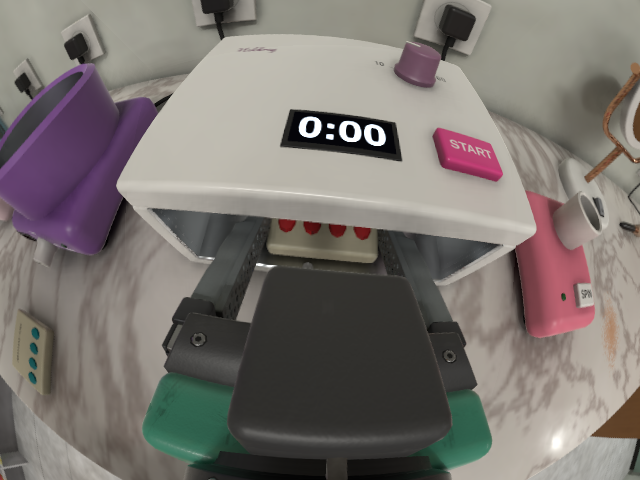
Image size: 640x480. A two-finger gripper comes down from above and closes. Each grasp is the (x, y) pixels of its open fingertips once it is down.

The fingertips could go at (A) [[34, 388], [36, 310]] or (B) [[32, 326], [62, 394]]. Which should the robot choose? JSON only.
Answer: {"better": "A", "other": "finger_hits_object"}

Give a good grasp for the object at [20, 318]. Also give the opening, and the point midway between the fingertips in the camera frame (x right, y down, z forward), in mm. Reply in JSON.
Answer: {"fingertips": [[45, 316], [48, 400]], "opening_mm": 87, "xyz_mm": [-269, 116, 112]}

